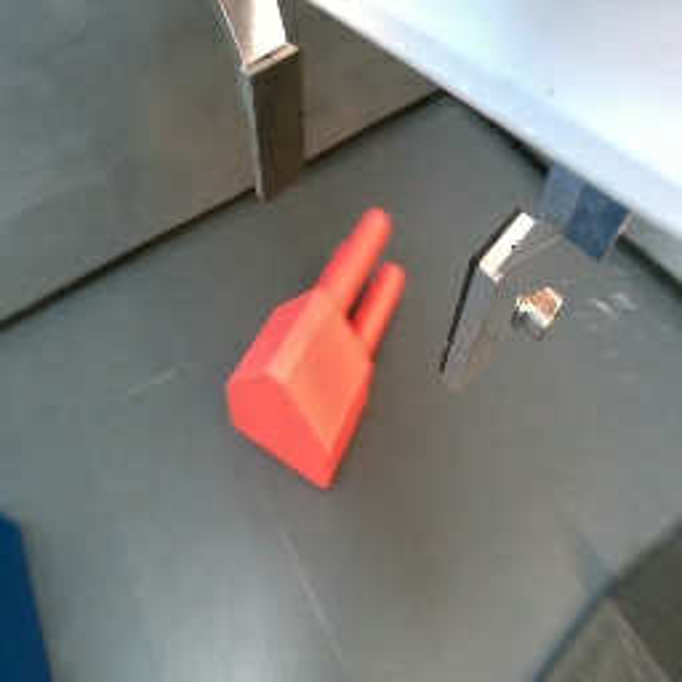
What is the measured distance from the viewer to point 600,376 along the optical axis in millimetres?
224

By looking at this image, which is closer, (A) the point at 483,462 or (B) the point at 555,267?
(B) the point at 555,267

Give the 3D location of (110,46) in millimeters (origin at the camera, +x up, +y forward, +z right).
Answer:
(125, 231, -124)

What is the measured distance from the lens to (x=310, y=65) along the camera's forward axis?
0.281m

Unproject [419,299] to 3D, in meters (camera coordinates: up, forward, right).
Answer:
(0.019, 0.245, 0.051)

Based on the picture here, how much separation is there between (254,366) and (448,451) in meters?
0.100

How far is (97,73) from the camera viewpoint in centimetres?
23.0

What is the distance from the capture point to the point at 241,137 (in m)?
0.268

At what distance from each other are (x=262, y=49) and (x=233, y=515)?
0.467ft

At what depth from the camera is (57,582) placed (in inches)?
6.87

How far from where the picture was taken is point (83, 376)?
218mm

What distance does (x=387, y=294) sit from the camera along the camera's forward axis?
223 millimetres

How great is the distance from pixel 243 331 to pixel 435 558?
0.431 ft

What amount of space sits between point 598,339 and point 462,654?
15.4 cm

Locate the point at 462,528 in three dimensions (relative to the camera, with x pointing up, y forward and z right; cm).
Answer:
(-6.3, 18.7, 5.8)

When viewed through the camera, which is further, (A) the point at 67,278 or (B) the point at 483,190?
(B) the point at 483,190

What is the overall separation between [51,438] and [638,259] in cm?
34.4

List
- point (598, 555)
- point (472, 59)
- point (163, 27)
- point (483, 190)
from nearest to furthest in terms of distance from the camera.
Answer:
1. point (472, 59)
2. point (598, 555)
3. point (163, 27)
4. point (483, 190)

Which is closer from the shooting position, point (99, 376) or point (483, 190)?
point (99, 376)

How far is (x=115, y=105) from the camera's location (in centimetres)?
23.6

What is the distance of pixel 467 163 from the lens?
302 mm

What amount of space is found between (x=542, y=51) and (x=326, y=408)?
12.4 centimetres

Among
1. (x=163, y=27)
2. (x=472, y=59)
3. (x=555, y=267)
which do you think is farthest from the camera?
(x=163, y=27)
